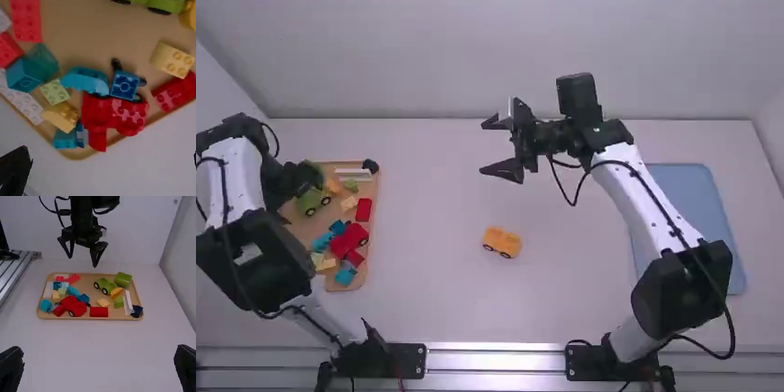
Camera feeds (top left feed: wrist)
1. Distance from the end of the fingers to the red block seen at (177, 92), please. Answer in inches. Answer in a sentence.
The Euclidean distance from the gripper fingertips to the red block seen at (177, 92) is 6.7 in.
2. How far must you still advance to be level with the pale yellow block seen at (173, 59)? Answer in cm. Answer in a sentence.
The remaining forward travel before the fingers are even with the pale yellow block seen at (173, 59) is 14.6 cm.
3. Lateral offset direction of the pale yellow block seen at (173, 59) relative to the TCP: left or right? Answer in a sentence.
The pale yellow block seen at (173, 59) is positioned to the gripper's right.
